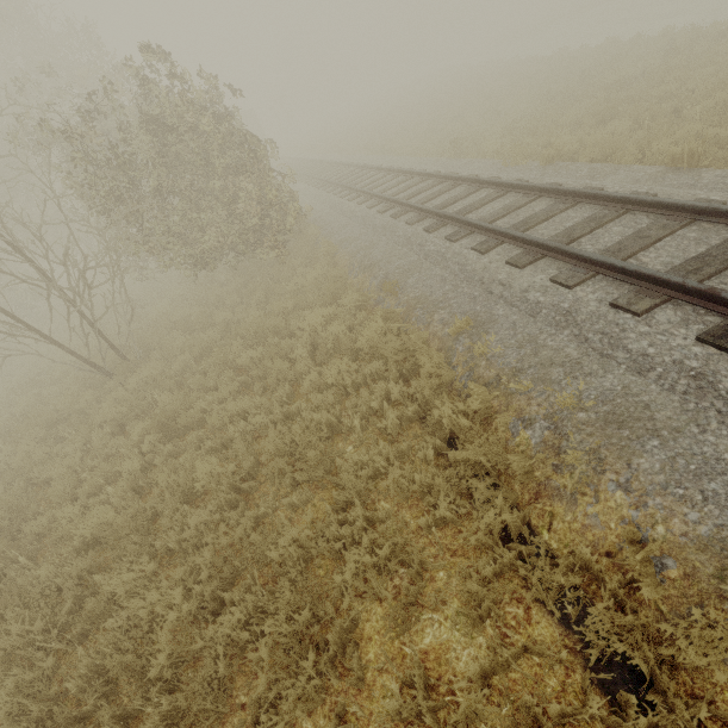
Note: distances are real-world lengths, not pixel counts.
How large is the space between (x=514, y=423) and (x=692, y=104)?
35.9 ft

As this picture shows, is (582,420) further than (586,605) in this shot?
Yes

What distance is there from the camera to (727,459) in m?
2.97

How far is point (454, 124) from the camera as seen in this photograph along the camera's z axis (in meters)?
18.6

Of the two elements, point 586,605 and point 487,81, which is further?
point 487,81

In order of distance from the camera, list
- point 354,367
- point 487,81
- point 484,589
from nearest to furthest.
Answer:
point 484,589 < point 354,367 < point 487,81

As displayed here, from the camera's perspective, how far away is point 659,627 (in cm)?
271

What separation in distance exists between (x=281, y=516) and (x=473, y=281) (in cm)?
463

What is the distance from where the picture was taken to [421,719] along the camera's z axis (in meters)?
2.77

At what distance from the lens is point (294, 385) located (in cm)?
703

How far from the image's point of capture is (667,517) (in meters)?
2.90

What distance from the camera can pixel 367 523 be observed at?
4233mm

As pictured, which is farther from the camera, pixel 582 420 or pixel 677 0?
pixel 677 0

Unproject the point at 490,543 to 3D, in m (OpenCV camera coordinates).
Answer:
(1.17, 1.66, 3.52)

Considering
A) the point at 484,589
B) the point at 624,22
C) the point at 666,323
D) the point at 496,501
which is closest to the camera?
the point at 484,589

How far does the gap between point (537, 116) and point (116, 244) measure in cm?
1445

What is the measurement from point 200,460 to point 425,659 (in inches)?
158

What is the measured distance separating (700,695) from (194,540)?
485 cm

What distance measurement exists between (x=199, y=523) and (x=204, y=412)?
280 cm

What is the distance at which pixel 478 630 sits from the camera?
3.14 meters

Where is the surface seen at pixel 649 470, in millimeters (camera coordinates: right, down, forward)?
(2355, 873, 3153)

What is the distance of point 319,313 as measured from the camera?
7.69 m
